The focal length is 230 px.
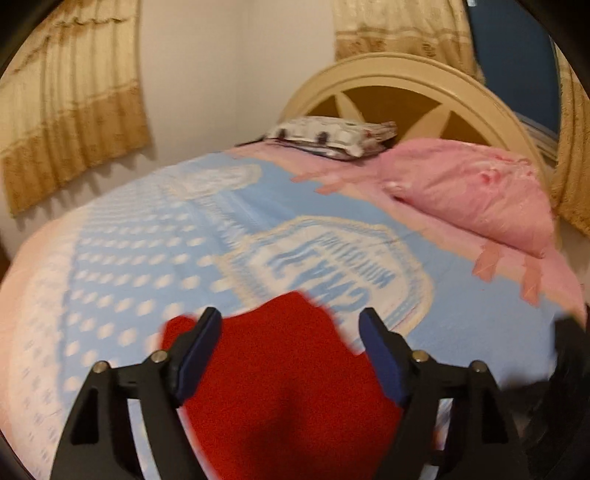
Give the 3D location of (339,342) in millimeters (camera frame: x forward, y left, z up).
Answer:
(240, -59, -104)

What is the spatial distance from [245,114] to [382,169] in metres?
1.785

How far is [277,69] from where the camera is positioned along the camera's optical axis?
52.14 inches

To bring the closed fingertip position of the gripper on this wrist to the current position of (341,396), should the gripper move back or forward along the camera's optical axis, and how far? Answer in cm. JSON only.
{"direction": "forward", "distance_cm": 6.2}

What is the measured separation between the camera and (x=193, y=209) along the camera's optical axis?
568 mm

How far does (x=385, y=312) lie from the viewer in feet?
0.973

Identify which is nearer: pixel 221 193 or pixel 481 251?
pixel 481 251

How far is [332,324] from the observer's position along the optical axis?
0.264 meters

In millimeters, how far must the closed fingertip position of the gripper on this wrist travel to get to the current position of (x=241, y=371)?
145

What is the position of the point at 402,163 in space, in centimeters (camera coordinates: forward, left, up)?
(51.7, -30.9, 23.8)

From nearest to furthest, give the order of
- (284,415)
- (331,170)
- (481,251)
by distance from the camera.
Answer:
(284,415) → (481,251) → (331,170)

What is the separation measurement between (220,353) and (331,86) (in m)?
1.376

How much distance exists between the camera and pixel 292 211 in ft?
1.730

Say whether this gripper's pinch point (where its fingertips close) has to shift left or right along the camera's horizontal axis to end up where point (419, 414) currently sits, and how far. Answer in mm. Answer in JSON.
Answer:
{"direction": "right", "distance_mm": 39}

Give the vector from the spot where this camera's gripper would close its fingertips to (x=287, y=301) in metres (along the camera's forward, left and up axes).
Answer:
(0.168, 0.001, -0.032)

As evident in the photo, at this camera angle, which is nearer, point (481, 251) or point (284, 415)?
point (284, 415)

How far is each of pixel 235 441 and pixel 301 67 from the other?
1.731 metres

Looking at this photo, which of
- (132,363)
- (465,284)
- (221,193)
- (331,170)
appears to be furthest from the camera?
(331,170)

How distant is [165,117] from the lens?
142.5cm

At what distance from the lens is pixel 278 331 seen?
10.34 inches

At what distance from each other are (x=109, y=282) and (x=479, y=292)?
699mm

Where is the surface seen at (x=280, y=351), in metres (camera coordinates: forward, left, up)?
(0.239, 0.009, -0.113)

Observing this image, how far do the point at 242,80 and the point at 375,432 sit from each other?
233.2 cm

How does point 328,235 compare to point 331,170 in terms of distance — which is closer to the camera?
point 328,235

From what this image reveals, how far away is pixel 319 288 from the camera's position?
0.343m

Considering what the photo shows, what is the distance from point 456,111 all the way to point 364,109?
50.1 centimetres

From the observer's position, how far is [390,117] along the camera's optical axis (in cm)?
85.7
